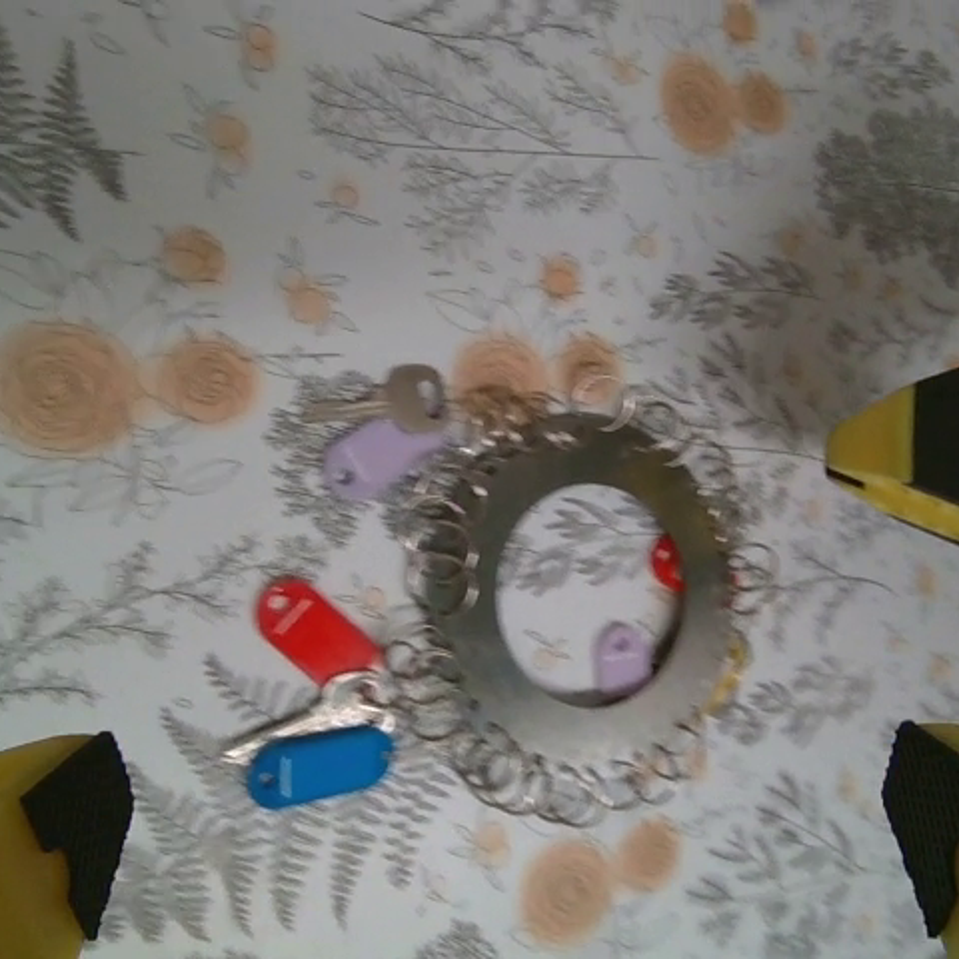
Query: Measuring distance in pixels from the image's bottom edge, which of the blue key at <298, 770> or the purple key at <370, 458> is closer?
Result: the blue key
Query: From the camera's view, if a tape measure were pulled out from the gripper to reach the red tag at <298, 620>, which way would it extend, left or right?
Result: left
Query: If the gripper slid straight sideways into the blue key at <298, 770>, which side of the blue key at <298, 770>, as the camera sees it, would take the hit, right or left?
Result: right
